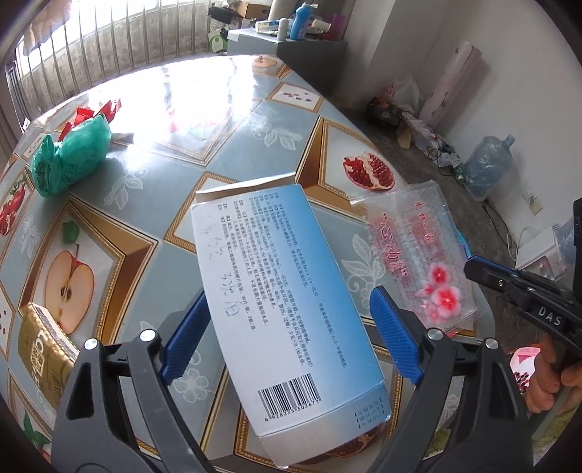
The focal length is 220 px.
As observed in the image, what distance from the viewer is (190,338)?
8.1 centimetres

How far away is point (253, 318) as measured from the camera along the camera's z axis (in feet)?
0.326

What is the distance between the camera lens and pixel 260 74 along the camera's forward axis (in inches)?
11.35

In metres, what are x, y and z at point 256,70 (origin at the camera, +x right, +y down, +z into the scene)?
(-0.059, -0.267, 0.295)

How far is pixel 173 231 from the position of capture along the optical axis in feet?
0.475

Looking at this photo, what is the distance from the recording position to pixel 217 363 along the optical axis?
110 millimetres

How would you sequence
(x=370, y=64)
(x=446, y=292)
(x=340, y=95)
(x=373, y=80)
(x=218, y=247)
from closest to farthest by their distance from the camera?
1. (x=218, y=247)
2. (x=446, y=292)
3. (x=370, y=64)
4. (x=373, y=80)
5. (x=340, y=95)

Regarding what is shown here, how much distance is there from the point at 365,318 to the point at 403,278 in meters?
0.048

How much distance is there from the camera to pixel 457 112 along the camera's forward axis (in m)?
1.081

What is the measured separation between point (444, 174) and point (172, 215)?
1417 millimetres

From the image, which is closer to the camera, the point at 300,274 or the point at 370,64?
the point at 300,274

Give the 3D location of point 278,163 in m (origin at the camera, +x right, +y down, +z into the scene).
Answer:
(-0.013, -0.061, 0.193)

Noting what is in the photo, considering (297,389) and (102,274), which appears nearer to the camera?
(297,389)

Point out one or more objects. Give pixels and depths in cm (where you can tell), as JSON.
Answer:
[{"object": "fruit-patterned tablecloth", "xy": [255, 146], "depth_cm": 19.9}, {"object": "water jug", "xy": [487, 164]}, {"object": "gold box", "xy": [40, 349]}, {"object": "crumpled green bag", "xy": [69, 156]}, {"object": "blue-and-white medicine box", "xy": [287, 291], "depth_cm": 10.9}]

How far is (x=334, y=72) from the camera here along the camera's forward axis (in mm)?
1063

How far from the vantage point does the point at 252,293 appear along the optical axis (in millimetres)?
105

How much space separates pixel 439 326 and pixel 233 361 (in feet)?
0.513

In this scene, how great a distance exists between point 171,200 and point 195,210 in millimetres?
54
